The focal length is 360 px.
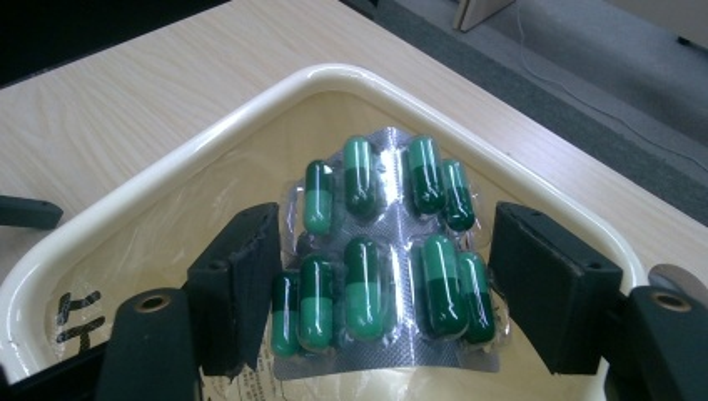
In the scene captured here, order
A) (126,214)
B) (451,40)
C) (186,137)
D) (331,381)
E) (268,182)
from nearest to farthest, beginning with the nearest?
(126,214)
(268,182)
(331,381)
(186,137)
(451,40)

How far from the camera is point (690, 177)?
1.224 m

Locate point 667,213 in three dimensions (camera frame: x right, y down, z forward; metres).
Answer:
(0.285, 0.012, 0.327)

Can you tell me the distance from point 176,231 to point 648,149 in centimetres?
160.7

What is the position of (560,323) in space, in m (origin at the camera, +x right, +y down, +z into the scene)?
(0.041, 0.025, 0.072)

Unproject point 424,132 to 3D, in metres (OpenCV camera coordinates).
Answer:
(0.031, -0.029, 0.156)

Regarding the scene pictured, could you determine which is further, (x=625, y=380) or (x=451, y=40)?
(x=451, y=40)

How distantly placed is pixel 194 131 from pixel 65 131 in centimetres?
10.9

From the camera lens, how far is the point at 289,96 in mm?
154

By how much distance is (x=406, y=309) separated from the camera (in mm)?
79

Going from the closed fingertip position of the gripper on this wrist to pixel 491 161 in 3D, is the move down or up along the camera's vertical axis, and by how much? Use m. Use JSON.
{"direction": "up", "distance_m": 0.022}

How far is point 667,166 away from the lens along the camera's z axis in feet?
4.080

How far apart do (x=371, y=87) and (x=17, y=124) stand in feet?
1.123

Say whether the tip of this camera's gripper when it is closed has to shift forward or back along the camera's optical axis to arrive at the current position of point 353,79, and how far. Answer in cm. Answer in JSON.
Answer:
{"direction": "forward", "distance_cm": 4.7}

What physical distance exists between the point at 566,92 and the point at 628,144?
0.292 meters

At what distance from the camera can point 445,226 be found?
0.302 feet

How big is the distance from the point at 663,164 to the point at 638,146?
0.319 ft

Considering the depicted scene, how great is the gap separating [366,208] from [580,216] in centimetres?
9.0

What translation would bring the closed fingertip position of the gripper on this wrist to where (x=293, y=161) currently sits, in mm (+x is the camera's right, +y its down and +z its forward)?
(-40, -27, 76)

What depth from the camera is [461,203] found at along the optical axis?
0.301 ft

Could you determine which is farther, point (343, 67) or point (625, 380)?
point (343, 67)

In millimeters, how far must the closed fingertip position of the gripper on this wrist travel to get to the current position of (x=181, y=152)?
78

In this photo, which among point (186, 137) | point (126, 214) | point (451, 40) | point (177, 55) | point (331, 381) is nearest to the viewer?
point (126, 214)

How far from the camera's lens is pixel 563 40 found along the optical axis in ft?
5.195

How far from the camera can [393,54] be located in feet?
1.363

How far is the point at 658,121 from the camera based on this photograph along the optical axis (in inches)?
53.55

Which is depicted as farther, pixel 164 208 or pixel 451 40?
pixel 451 40
